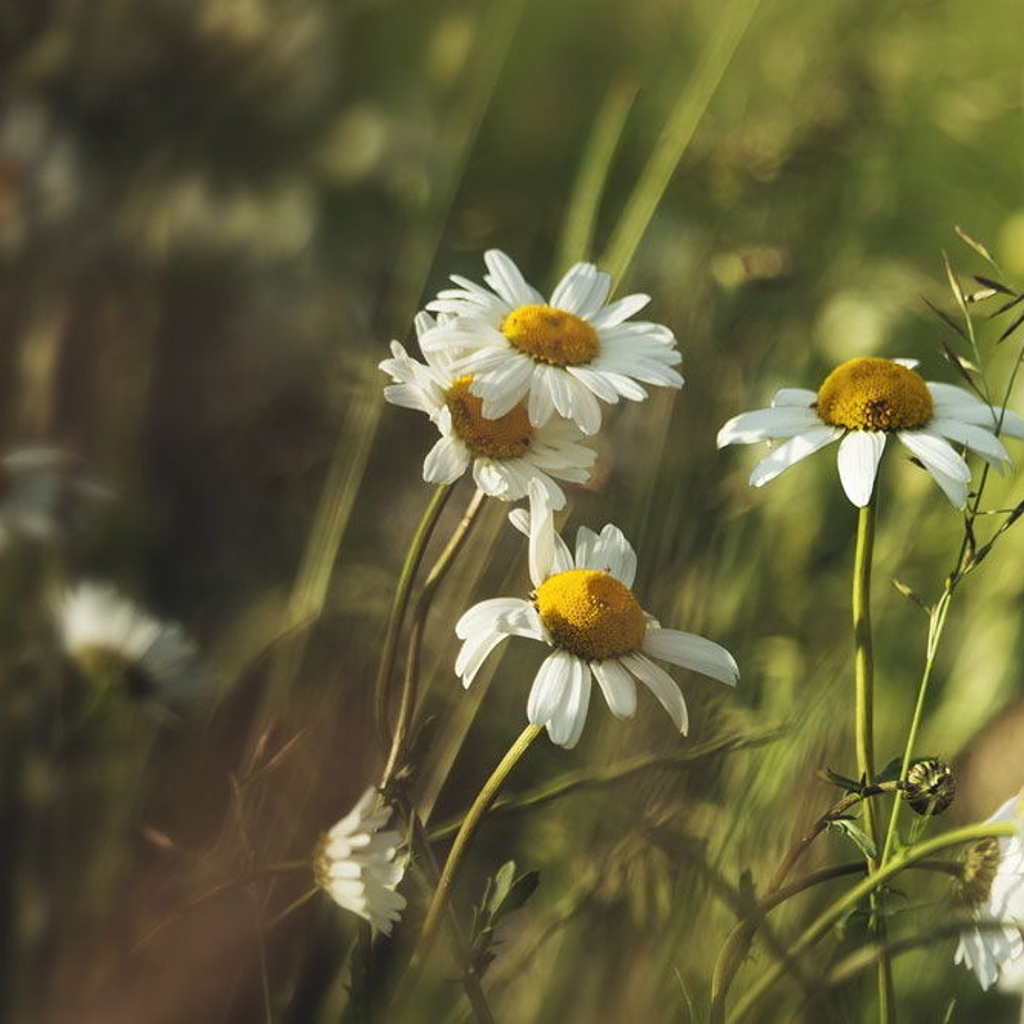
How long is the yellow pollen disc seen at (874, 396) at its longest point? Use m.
0.015
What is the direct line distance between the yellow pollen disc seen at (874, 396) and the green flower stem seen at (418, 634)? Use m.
0.069
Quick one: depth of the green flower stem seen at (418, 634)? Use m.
0.256
